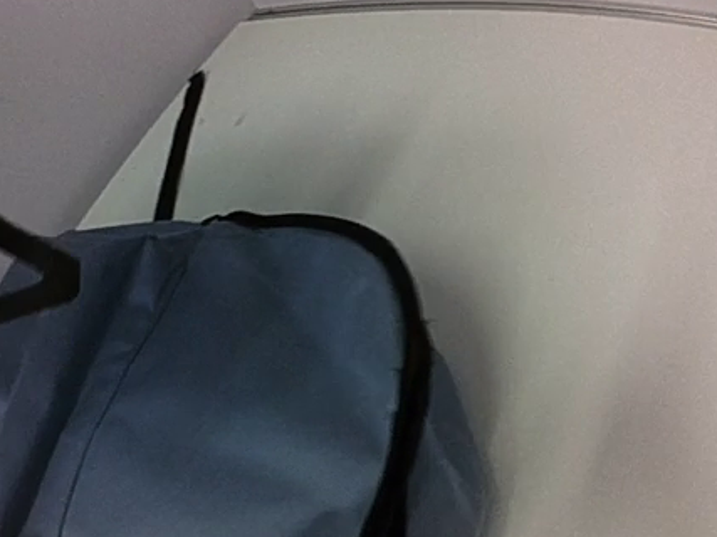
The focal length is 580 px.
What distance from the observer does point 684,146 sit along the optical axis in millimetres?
376

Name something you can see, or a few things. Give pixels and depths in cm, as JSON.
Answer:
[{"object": "bag", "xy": [212, 443], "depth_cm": 25.3}, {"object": "black strap", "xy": [178, 143], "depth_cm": 63.3}]

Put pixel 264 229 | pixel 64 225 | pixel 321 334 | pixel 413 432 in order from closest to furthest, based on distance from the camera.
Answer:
1. pixel 413 432
2. pixel 321 334
3. pixel 264 229
4. pixel 64 225

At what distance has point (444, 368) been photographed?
325mm

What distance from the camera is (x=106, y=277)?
323mm

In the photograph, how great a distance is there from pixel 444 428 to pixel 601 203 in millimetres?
206

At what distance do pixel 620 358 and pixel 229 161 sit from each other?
1.355ft

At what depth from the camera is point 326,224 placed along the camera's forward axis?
0.972 feet

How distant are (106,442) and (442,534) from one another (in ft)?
0.582

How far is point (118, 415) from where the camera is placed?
0.282 m

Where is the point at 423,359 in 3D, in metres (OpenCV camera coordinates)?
(0.026, 0.036, 0.228)

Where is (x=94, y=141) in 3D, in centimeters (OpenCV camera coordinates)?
(-32.1, -16.2, 65.3)

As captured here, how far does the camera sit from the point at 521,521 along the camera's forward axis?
287 mm

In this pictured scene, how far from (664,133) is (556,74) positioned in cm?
11.4

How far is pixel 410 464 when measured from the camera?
0.211m

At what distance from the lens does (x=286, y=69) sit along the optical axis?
63.0 centimetres

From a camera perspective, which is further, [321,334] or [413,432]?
[321,334]

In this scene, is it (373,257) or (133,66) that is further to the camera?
(133,66)
